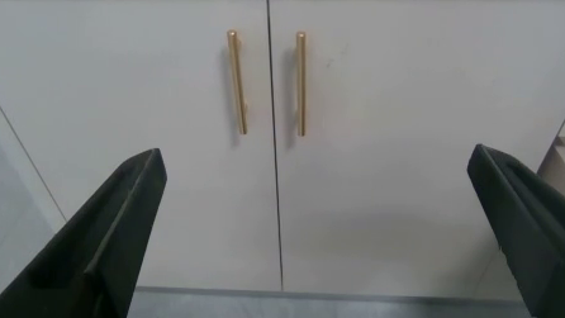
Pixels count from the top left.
How much distance separates the camera from the cabinet doors at pixel <265, 136>?
~597 mm
Would pixel <259, 219> be farther from the viewpoint than pixel <286, 12>?
yep
Quick one: pixel <362, 311> nearer the lens than pixel <44, 12>?
nope
depth from camera for pixel <324, 233>
~737 mm
Find the depth of pixel <276, 200>.
~685 mm
Say the depth of pixel <327, 9>.
~469 mm
